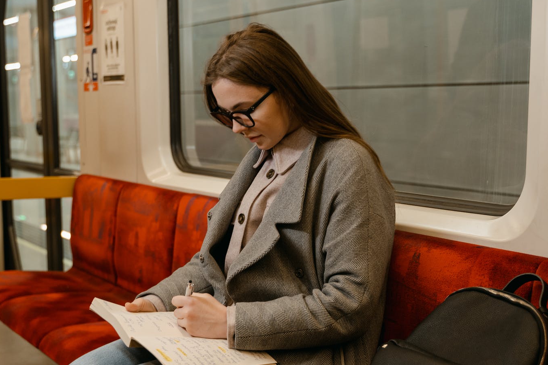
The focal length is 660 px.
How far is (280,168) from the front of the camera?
1748mm

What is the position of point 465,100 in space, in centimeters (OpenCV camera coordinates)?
(59, -25, 204)

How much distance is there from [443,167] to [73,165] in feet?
10.3

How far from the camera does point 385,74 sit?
233cm

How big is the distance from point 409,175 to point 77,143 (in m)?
2.93

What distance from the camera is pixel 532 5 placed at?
1.64 m

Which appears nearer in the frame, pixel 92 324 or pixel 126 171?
pixel 92 324

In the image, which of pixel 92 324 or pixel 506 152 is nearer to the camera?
pixel 506 152

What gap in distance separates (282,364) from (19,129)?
4.40 metres

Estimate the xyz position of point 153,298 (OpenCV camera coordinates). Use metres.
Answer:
(-0.35, 0.34, 1.89)

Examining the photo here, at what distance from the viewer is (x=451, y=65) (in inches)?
82.2

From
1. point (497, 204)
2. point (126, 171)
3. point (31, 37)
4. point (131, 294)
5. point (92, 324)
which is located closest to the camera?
point (497, 204)

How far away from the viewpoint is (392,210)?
166 cm

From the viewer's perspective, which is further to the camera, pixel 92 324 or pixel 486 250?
pixel 92 324

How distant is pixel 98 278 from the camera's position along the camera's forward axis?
10.6ft

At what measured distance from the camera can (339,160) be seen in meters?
1.59

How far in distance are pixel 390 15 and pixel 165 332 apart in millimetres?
1350

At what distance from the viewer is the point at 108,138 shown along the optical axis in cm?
362

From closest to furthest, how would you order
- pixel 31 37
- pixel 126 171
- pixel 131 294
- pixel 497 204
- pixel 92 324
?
1. pixel 497 204
2. pixel 92 324
3. pixel 131 294
4. pixel 126 171
5. pixel 31 37

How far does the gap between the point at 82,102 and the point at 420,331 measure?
2960 millimetres

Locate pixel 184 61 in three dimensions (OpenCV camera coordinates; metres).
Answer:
(-0.45, -0.61, 3.32)

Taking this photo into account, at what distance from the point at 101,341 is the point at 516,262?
1400 mm

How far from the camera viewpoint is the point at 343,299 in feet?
4.81
